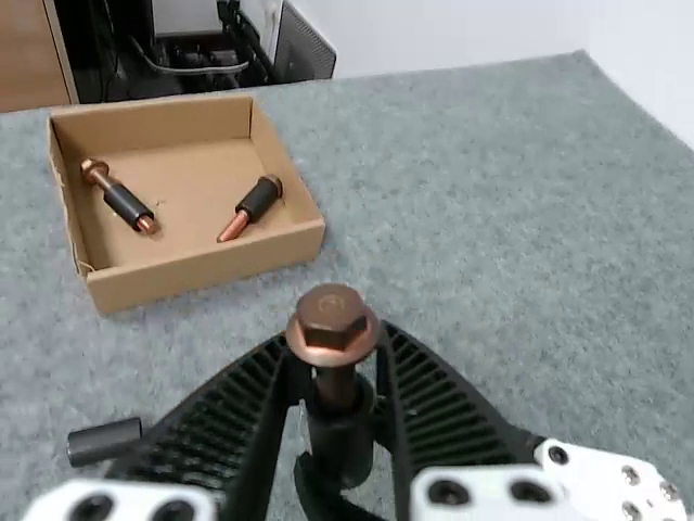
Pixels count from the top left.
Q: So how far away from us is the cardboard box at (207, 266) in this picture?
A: 0.322 m
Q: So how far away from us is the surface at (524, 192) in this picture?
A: 0.458 m
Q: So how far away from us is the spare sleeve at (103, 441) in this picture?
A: 0.257 m
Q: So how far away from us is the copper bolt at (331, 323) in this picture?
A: 0.107 m
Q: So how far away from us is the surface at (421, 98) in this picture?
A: 0.538 m
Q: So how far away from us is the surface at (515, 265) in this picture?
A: 0.403 m
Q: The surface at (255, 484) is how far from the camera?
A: 0.091 m
